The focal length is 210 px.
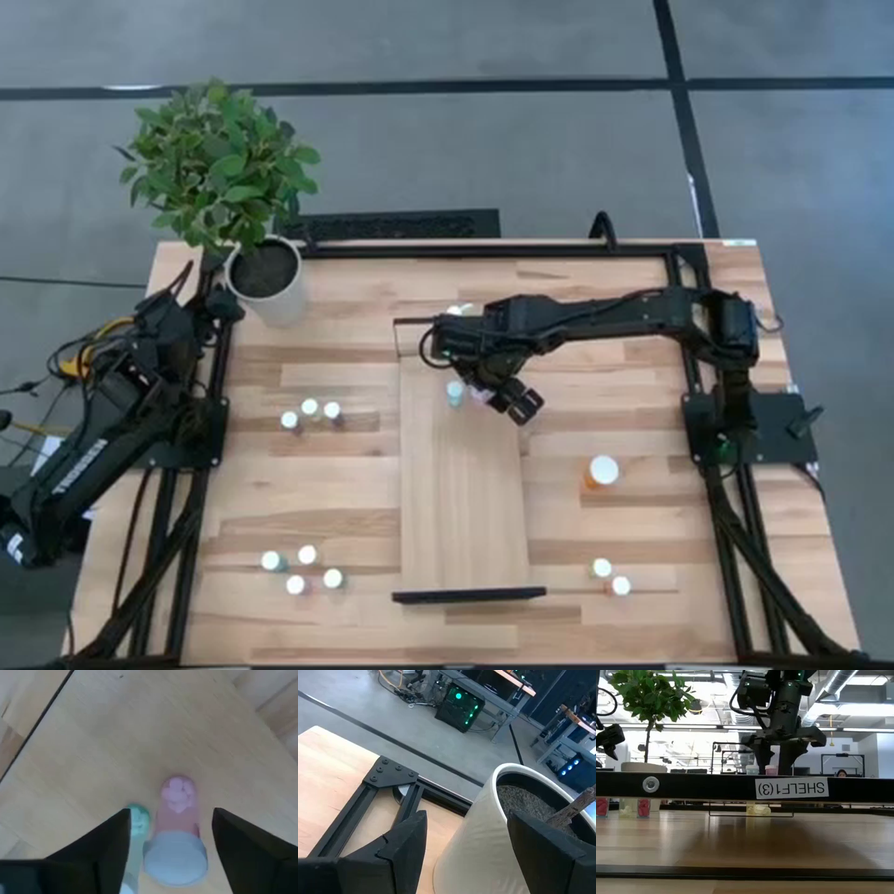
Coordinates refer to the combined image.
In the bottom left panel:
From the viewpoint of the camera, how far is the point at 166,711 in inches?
4.76

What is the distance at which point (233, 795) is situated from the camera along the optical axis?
0.139m

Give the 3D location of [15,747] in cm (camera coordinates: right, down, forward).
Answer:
(-12.3, -3.2, 19.7)

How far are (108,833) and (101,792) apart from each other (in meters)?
0.080

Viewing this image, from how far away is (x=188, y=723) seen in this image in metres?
0.122

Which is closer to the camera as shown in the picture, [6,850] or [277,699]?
[277,699]

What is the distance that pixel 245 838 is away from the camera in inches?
2.89

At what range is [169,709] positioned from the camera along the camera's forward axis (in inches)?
4.73

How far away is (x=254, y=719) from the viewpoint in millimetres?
116

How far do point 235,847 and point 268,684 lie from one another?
0.120 metres

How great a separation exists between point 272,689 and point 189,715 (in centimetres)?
7.0

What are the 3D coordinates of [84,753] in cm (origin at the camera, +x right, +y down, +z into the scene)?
(-4.2, -1.9, 14.1)

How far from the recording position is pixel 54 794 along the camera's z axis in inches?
6.38

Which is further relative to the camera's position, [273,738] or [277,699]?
[277,699]

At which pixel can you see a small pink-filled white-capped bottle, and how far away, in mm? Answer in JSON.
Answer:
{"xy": [175, 834], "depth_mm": 86}

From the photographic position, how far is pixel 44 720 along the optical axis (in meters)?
0.133

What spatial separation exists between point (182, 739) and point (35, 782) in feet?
0.369

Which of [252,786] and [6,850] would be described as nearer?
[252,786]
